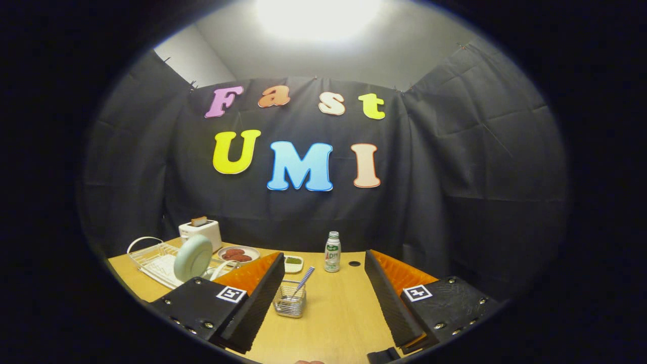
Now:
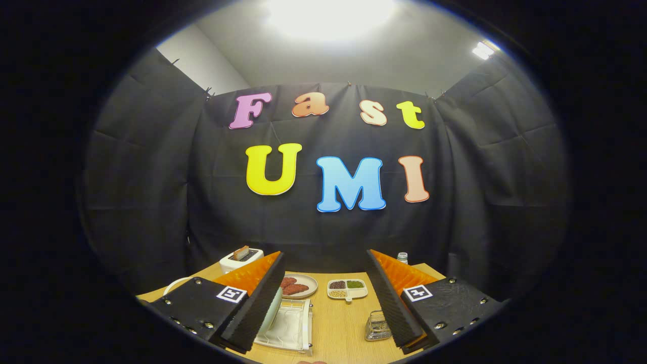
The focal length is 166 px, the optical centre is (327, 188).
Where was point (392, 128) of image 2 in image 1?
[350, 117]
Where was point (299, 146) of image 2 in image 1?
[258, 132]
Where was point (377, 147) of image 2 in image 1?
[330, 135]
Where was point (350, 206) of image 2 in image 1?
[297, 186]
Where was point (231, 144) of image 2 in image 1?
[205, 130]
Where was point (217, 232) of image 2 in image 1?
[186, 207]
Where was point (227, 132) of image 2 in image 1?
[202, 120]
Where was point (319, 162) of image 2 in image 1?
[273, 145]
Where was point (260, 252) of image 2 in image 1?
[215, 222]
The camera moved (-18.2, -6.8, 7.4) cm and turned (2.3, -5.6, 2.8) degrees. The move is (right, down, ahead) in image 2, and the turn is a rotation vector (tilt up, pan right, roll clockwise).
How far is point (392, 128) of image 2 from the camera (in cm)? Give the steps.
Match in image 1: (350, 117)
Lens distortion: too large to triangulate
Estimated depth: about 88.0 cm
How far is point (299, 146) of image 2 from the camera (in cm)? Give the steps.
Match in image 1: (258, 132)
Lens distortion: too large to triangulate
Estimated depth: about 83.4 cm
